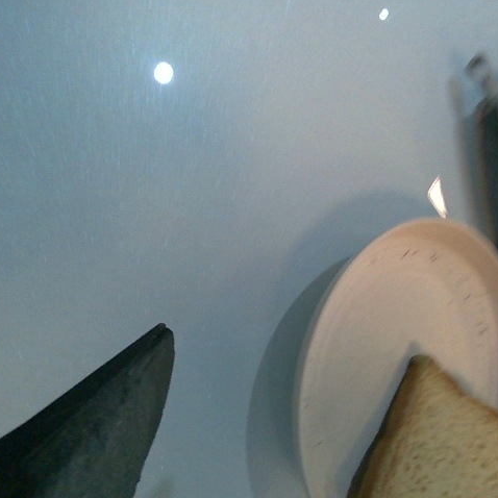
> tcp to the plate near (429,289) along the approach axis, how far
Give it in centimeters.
16.8 cm.
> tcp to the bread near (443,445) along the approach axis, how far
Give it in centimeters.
8.2 cm.
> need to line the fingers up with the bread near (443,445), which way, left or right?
It's right for the bread near (443,445).
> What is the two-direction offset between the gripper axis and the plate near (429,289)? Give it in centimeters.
Move the gripper 8.3 cm right and 10.2 cm down.
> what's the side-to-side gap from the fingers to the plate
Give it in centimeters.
Approximately 8.3 cm right.
